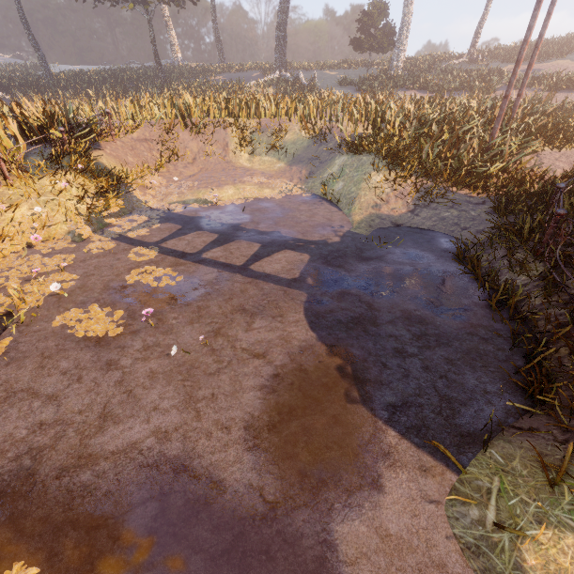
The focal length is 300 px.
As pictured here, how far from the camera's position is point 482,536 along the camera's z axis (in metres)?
2.48

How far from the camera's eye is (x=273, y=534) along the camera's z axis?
2560 millimetres

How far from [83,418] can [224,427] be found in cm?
163

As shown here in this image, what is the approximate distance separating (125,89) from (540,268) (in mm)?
39027

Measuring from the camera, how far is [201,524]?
2.61 meters

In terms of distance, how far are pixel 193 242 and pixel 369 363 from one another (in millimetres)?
5050

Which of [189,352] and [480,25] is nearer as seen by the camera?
[189,352]

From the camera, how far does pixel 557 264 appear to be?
494 cm

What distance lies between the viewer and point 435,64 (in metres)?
35.0

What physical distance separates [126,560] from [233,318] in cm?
302

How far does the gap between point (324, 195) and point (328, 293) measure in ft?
18.7

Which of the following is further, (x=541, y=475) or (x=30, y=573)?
(x=541, y=475)

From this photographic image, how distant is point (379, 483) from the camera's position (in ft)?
9.46

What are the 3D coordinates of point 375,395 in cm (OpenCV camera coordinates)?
(108, 132, 370)

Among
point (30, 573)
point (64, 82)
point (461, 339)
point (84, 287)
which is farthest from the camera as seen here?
point (64, 82)

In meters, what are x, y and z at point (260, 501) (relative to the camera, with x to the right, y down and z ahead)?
(-0.24, 1.95, 2.76)

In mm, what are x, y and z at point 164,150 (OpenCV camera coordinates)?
(-4705, -5256, 11530)

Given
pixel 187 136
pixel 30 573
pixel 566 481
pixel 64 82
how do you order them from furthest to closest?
1. pixel 64 82
2. pixel 187 136
3. pixel 566 481
4. pixel 30 573

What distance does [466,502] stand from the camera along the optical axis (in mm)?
2699

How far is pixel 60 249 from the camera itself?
692cm

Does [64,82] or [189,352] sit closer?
[189,352]

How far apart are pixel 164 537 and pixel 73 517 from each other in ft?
2.82

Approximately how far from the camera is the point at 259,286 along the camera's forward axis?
568 cm
